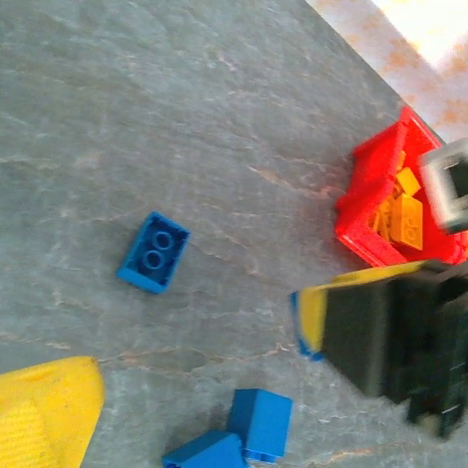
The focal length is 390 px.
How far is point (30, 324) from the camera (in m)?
0.231
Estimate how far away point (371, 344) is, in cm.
17.6
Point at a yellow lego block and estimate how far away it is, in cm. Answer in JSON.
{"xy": [406, 224], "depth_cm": 44.8}
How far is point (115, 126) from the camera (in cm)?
30.5
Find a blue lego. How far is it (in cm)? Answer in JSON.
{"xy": [216, 448], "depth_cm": 24.4}
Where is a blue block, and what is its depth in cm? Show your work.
Position in the image: (149, 263)
Opposite edges: (138, 286), (172, 222)
Apparent span = sqrt((172 - 138)^2 + (286 - 222)^2) = 72 px
Real span ≈ 5.0 cm
Depth = focal length * real span / apparent span = 390 * 5.0 / 72 = 27.1 cm
